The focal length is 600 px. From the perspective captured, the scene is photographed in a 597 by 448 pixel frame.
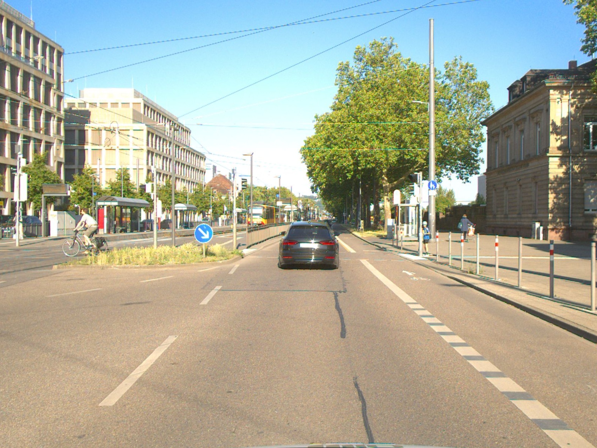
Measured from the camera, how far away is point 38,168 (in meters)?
65.1

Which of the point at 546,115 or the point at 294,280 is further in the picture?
the point at 546,115

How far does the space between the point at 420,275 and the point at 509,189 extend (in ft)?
108

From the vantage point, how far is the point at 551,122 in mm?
38409

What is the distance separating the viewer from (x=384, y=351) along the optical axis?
7.27m

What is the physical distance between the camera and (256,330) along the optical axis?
8.52 m

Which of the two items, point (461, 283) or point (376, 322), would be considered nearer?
point (376, 322)

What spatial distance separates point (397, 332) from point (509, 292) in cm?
519

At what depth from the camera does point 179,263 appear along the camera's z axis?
18.5 metres

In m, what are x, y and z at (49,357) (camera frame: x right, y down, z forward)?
(-2.78, 1.43, 6.86)

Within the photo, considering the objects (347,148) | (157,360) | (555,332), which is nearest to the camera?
(157,360)

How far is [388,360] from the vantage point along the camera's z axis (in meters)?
6.83

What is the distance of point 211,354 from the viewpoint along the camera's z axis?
23.0 feet

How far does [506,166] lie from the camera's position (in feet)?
155

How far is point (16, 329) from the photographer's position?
27.9ft

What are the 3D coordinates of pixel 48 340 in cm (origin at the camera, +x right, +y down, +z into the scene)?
(-319, 141, 784)

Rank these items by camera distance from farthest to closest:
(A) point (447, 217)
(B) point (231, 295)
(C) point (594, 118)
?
1. (A) point (447, 217)
2. (C) point (594, 118)
3. (B) point (231, 295)

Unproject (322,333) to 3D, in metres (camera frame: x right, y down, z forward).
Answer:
(0.34, 1.44, 8.37)

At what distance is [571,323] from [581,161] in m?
33.0

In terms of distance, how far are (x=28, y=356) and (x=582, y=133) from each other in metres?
38.6

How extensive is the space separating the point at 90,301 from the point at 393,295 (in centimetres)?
602

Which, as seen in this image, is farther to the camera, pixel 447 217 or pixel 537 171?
pixel 447 217

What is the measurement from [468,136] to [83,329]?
56754mm
